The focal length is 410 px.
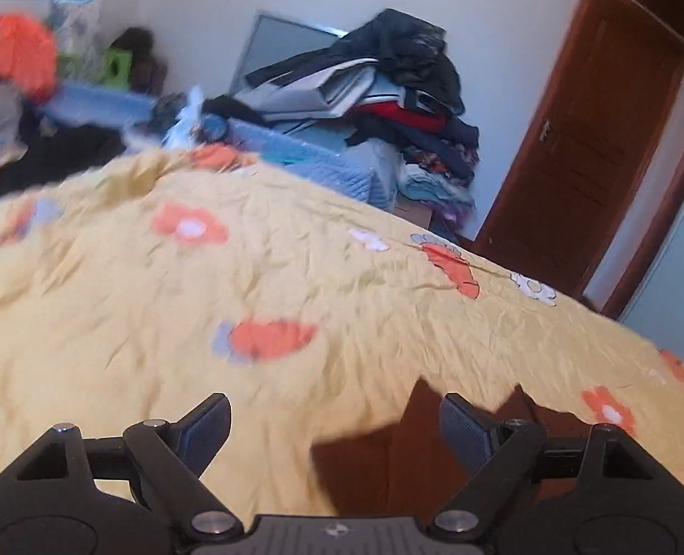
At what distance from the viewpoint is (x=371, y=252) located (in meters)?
0.57

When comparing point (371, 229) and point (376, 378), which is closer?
point (376, 378)

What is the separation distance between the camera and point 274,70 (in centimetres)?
205.1

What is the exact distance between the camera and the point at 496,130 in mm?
2303

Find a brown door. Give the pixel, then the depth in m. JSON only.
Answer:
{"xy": [580, 155], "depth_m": 2.269}

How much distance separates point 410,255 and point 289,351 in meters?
0.33

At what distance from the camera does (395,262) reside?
566 millimetres

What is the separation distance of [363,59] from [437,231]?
3.391 feet

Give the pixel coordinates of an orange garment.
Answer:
(19,52)

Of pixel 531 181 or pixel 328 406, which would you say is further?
pixel 531 181

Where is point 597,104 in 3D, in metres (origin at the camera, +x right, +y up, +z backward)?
(1.609, 1.118, -2.106)

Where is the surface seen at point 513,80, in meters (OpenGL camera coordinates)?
(1.028, 1.201, -2.157)

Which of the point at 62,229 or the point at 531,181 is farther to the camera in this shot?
the point at 531,181

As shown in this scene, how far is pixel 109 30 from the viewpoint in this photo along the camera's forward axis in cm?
202.9

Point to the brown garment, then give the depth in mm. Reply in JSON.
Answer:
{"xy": [387, 459], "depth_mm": 273}

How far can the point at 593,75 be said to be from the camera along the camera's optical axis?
203.0cm

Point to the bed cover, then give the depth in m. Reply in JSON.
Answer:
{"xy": [232, 276], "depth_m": 0.408}

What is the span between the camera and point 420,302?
0.50 m

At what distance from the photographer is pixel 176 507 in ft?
0.20

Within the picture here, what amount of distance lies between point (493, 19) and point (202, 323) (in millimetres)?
2512

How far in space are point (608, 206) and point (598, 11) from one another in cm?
132.5
